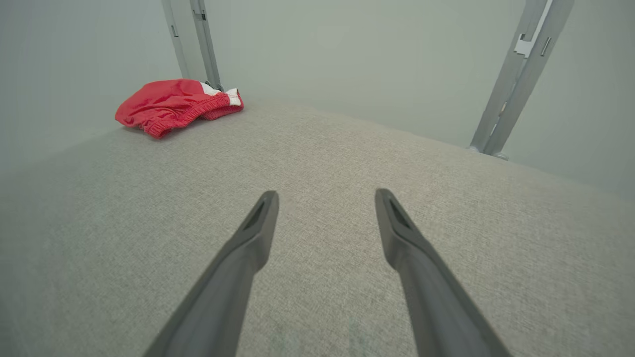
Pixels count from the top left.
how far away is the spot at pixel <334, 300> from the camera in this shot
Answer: 17.4cm
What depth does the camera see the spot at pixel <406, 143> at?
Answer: 37.1cm
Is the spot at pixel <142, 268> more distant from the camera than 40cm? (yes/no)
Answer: No
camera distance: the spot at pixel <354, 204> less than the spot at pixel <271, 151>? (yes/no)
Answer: Yes
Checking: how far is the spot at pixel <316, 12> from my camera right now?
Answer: 67.7cm
